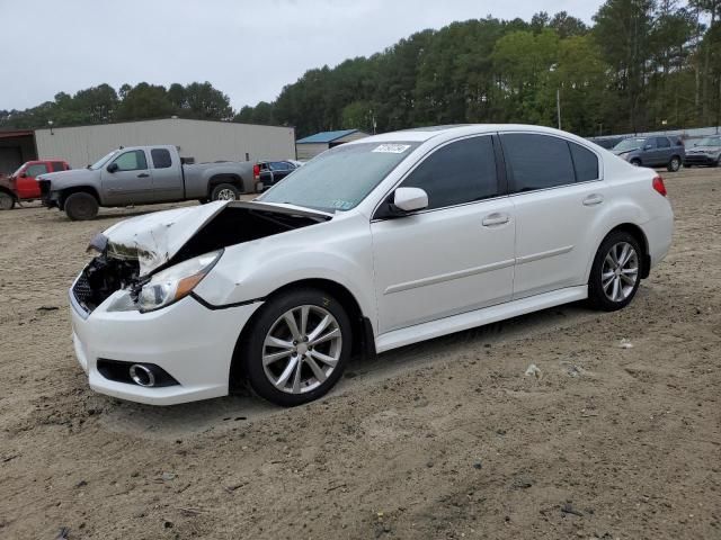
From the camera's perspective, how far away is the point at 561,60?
7681 centimetres

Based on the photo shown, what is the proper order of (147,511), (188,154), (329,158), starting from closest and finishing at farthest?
(147,511)
(329,158)
(188,154)

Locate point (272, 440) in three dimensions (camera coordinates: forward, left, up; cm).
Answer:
(340, 47, -91)

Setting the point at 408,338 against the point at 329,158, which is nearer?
the point at 408,338

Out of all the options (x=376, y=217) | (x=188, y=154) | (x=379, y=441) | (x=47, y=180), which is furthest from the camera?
(x=188, y=154)

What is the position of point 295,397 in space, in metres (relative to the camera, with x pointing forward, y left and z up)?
(3.77, 0.38, -0.75)

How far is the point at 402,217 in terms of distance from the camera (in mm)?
4172

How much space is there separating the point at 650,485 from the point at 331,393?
189 cm

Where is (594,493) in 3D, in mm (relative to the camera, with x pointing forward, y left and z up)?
(2760, -1009, -965)

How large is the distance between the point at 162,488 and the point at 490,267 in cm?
264

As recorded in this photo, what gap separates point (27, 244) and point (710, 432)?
12202mm

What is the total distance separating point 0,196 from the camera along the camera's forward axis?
23.3 meters

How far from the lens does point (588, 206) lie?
5117mm

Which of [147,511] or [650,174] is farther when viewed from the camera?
[650,174]

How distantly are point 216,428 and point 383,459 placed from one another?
1041mm

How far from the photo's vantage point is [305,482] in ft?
9.76

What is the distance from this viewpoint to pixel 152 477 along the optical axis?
309 cm

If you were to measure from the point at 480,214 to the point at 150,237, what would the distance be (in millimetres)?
2219

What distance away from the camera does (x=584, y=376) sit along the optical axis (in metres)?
4.09

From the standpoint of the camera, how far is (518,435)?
331 cm

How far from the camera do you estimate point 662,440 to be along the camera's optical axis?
10.5 feet

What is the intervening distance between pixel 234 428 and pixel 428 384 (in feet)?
4.10

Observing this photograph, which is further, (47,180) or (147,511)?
(47,180)
